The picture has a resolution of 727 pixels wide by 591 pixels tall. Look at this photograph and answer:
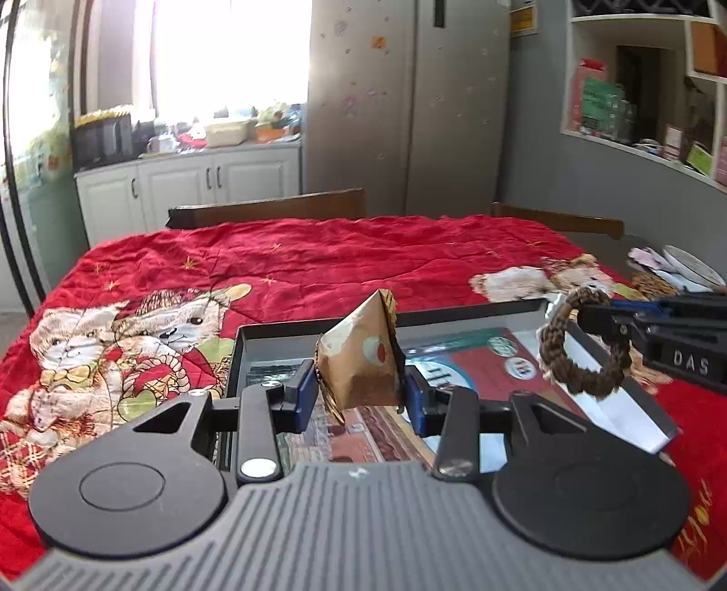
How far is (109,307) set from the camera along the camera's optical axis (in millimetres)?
342

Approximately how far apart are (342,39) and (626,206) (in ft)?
3.990

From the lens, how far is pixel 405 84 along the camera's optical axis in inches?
47.68

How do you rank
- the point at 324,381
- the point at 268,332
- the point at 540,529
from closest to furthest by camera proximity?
the point at 540,529 < the point at 324,381 < the point at 268,332

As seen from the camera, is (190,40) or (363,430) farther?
(190,40)

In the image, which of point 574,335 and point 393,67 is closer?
point 574,335

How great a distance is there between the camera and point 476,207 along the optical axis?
1543 millimetres

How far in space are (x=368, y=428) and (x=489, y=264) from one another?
1.140 feet

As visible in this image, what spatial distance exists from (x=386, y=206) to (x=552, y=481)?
146.2cm

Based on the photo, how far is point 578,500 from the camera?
1.69 inches

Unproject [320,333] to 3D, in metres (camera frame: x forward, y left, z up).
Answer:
(0.295, 0.035, -0.039)

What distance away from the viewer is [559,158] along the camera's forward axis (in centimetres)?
114.3

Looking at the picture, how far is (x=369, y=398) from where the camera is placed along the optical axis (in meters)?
0.128

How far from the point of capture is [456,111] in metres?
1.298

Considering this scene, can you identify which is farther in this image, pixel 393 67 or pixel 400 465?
pixel 393 67

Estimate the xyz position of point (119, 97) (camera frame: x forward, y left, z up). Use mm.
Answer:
(1483, 1534, 1223)

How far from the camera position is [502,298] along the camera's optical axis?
405mm

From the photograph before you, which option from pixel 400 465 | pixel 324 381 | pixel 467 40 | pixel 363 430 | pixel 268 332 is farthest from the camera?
pixel 467 40

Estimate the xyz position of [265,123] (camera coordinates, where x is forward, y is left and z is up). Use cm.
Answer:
(166.6, 52.5, 91.7)

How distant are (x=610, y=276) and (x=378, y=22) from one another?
125.4cm

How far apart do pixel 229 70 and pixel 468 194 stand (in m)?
1.618

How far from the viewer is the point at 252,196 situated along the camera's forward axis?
1.662 meters

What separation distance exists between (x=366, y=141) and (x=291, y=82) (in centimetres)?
91.2
